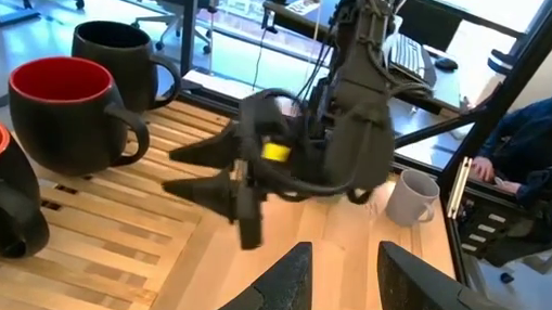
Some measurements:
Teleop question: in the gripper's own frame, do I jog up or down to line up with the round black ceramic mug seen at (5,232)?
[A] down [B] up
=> [A]
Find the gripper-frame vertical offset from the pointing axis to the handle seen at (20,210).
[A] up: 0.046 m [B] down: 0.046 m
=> [B]
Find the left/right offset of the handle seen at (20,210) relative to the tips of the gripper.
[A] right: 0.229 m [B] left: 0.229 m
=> [B]
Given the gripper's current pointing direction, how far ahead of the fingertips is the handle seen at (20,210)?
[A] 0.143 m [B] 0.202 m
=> [A]
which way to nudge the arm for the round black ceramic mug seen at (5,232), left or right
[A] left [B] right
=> [A]
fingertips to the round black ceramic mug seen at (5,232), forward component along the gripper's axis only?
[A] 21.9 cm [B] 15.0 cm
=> [B]
